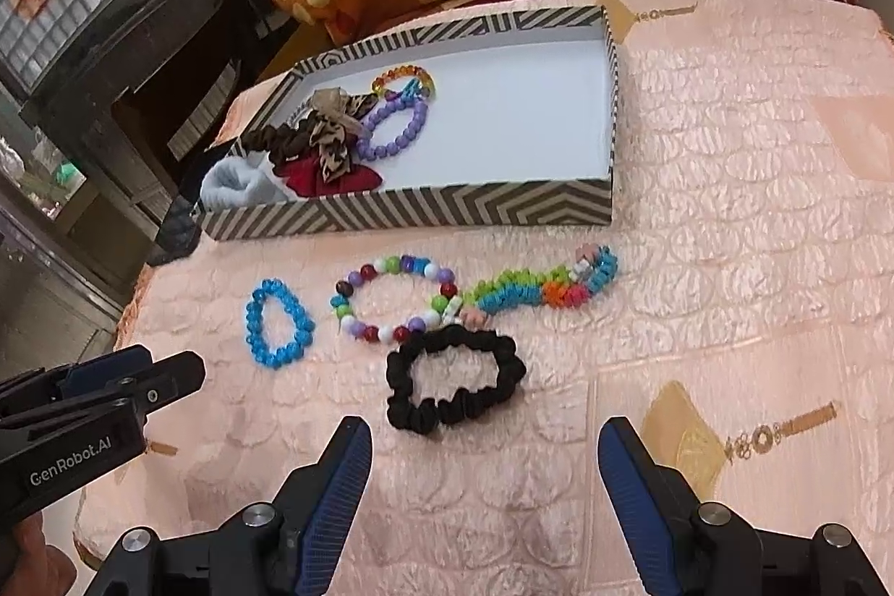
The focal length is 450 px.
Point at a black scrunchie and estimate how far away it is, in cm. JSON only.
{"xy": [467, 404], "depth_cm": 20.1}
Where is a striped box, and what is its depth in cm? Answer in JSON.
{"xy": [524, 202], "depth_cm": 23.1}
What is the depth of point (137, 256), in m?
1.71
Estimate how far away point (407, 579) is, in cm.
17.5
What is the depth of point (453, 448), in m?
0.20
